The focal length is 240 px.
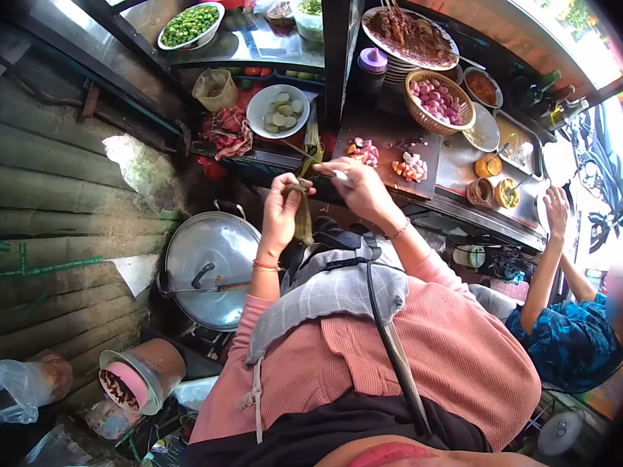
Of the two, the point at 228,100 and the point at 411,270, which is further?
the point at 228,100

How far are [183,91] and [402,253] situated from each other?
0.619 metres

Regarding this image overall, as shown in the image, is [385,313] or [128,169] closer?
[385,313]

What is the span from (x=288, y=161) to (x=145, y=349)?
783 mm

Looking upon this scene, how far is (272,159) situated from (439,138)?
1.438ft

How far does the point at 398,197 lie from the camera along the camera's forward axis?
0.556 metres

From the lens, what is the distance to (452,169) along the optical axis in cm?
55.3

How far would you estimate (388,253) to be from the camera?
484 millimetres

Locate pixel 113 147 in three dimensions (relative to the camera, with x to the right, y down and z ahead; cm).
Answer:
(-45.0, -19.8, 37.9)

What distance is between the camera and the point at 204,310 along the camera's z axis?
2.136ft

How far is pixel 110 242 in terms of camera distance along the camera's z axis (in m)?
0.449

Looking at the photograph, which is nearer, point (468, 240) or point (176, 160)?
point (176, 160)

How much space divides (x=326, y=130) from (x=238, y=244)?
0.385 meters

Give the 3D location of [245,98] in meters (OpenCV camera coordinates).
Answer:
(-0.184, -0.387, 0.585)

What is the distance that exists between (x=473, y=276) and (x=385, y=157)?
1.366m

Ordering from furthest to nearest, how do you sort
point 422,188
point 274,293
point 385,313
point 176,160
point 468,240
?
point 468,240 → point 176,160 → point 422,188 → point 274,293 → point 385,313

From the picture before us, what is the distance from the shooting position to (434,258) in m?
0.340

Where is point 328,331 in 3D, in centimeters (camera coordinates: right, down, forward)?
(1.7, 9.2, 21.2)

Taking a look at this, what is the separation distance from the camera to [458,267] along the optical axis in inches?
53.01

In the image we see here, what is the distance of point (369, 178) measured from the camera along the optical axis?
358 mm

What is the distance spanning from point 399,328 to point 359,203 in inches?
8.17

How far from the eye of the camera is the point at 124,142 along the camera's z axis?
404 mm

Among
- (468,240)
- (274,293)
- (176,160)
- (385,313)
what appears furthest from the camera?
(468,240)
